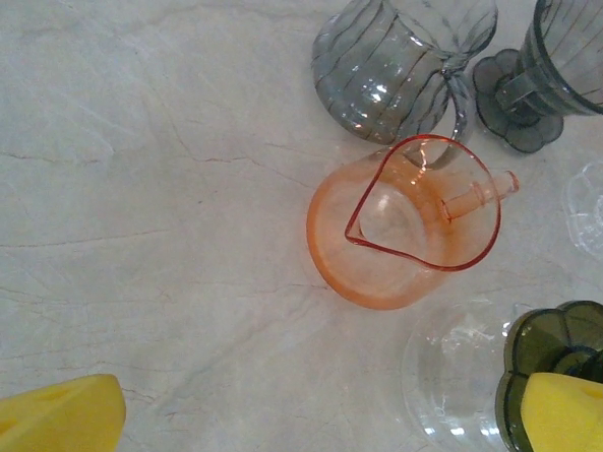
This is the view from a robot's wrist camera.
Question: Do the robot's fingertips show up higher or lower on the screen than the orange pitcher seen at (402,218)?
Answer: lower

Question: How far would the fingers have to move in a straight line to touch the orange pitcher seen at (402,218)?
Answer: approximately 22.0cm

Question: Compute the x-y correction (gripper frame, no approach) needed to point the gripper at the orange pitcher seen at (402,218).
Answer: right: 6.1cm / down: 4.0cm

